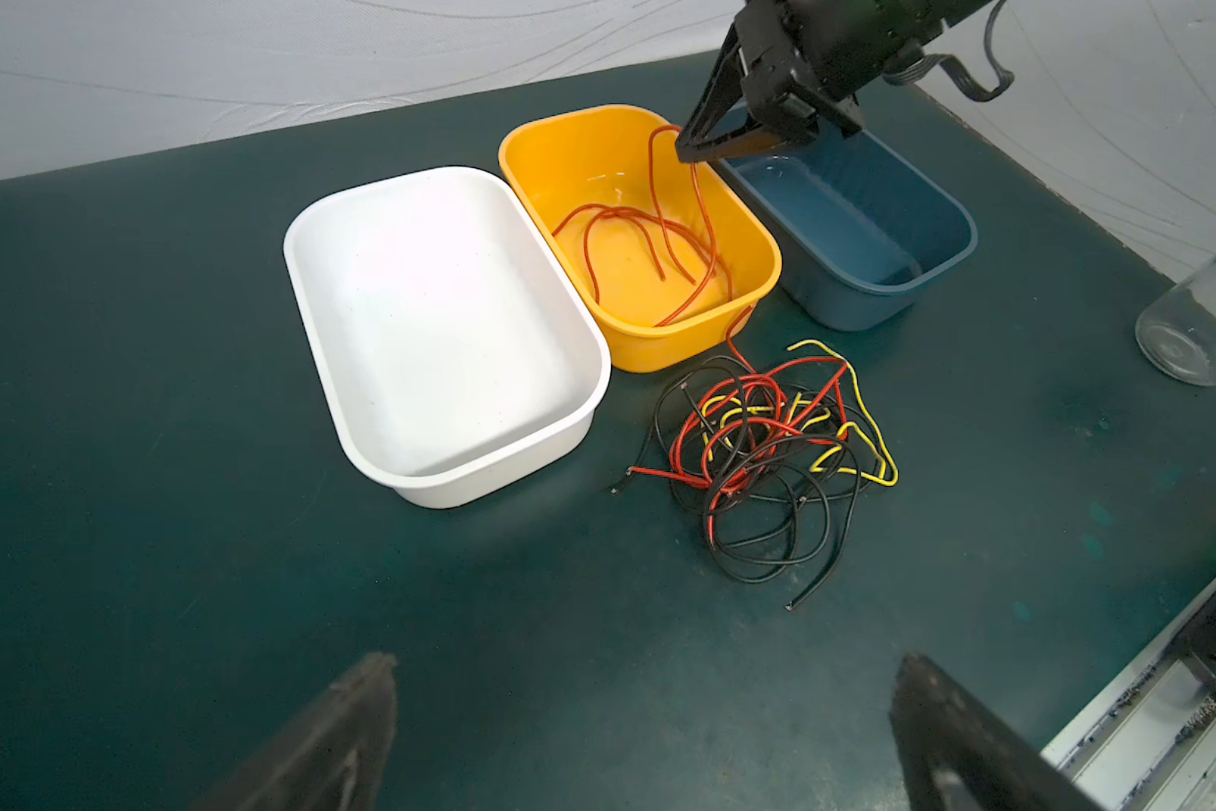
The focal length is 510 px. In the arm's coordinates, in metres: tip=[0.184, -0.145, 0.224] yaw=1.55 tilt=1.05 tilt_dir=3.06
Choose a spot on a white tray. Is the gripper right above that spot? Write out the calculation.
White tray: at (459, 350)
Going straight down, the gripper lands at: (594, 734)
Gap right in the picture ~ -0.114 m
Gap up in the picture ~ 0.239 m
Picture right, in the arm's axes = (cos(yaw), sin(yaw)) = (cos(1.55), sin(1.55)) = (0.021, 1.000)
Picture up, in the arm's axes = (-sin(yaw), cos(yaw)) = (-1.000, 0.021)
Move = gap right * picture right + gap up * picture up = -0.114 * (0.021, 1.000) + 0.239 * (-1.000, 0.021) = (-0.241, -0.109) m
Target = tip + move = (0.184, -0.145) + (-0.241, -0.109) = (-0.057, -0.254) m
Distance to move = sqrt((-0.241)**2 + (-0.109)**2) = 0.265 m
Lined up (within 0.02 m)? 0.265 >= 0.02, so no
